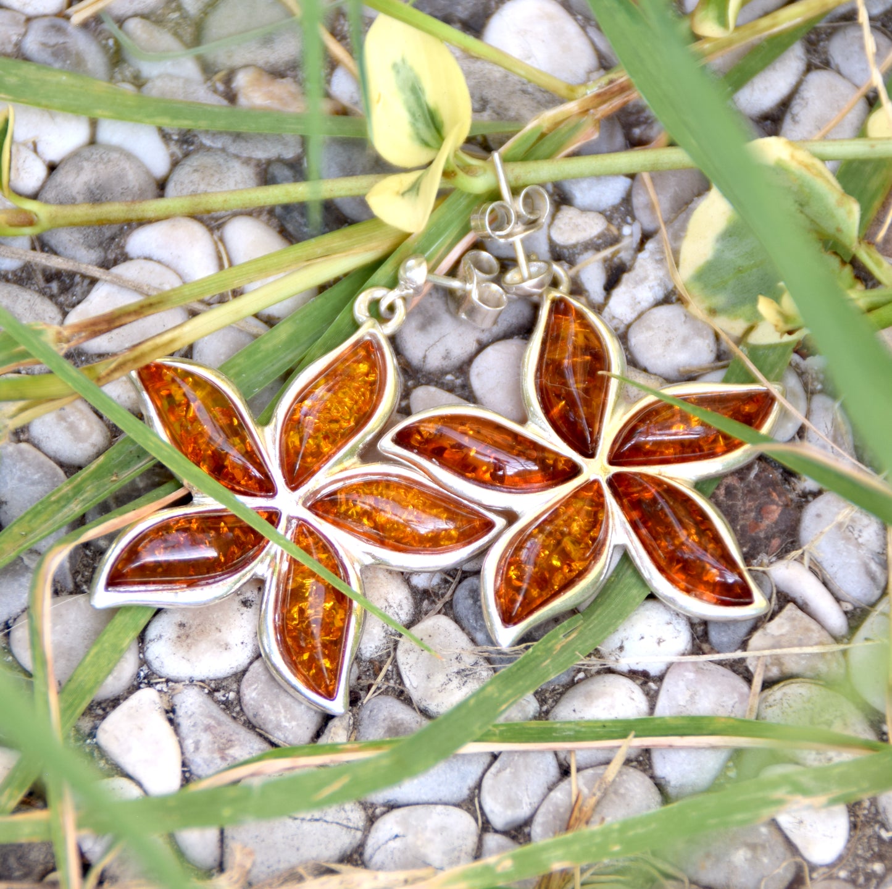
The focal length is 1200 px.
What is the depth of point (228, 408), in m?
0.102
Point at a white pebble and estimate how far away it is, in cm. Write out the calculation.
Location: (76, 644)
Endpoints: (21, 617), (136, 672)
Apparent span = √((136 − 21)² + (672 − 617)²) = 127 px
Actual span ≈ 1.1 cm
Depth = focal length × actual span / apparent span = 1200 × 1.1 / 127 = 10.4 cm
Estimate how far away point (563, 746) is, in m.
0.099
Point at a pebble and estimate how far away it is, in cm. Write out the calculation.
Location: (296, 840)
Endpoints: (223, 854), (368, 822)
Apparent span = √((368 − 223)² + (854 − 822)²) = 148 px
Actual span ≈ 1.2 cm
Depth = focal length × actual span / apparent span = 1200 × 1.2 / 148 = 9.7 cm
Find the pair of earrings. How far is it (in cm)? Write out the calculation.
Location: (440, 477)
Endpoints: (108, 551), (771, 423)
Apparent span = √((771 − 108)² + (551 − 423)²) = 675 px
Actual span ≈ 5.8 cm
Depth = focal length × actual span / apparent span = 1200 × 5.8 / 675 = 10.3 cm
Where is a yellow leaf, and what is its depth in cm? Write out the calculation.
Location: (413, 94)
Endpoints: (393, 19), (438, 176)
Apparent span = √((438 − 393)² + (176 − 19)²) = 163 px
Actual span ≈ 1.3 cm
Depth = focal length × actual span / apparent span = 1200 × 1.3 / 163 = 9.6 cm
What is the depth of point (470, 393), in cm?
10.9
